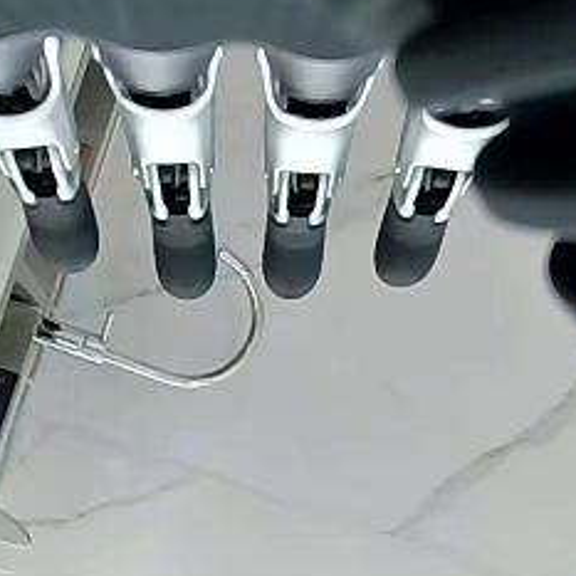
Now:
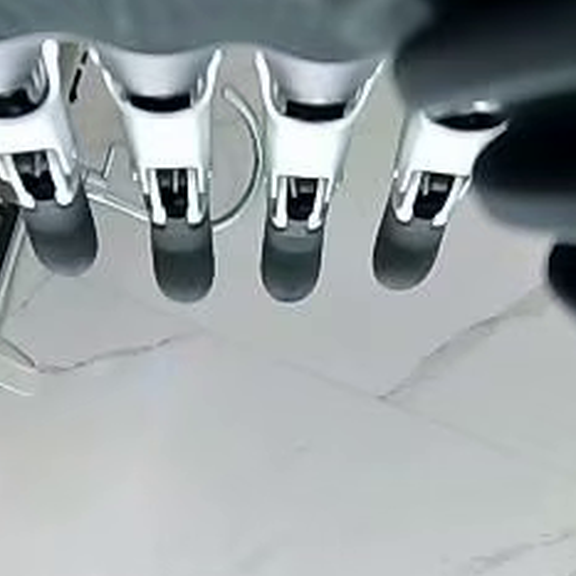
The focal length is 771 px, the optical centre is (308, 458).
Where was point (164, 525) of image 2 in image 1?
out of view
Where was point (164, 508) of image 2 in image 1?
out of view
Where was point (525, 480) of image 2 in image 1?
out of view
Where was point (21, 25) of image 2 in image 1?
on the gripper
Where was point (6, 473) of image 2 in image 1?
out of view
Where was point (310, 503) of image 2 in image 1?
out of view
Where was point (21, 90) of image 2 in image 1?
on the gripper
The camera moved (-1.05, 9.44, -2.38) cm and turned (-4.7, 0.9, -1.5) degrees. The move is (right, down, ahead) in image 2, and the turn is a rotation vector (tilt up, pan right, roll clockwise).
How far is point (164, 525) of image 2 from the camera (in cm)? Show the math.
Same point in image 1: out of view, so can't triangulate
Depth ~ 92.8 cm
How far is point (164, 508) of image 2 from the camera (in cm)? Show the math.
Same point in image 1: out of view, so can't triangulate
Depth ~ 92.2 cm
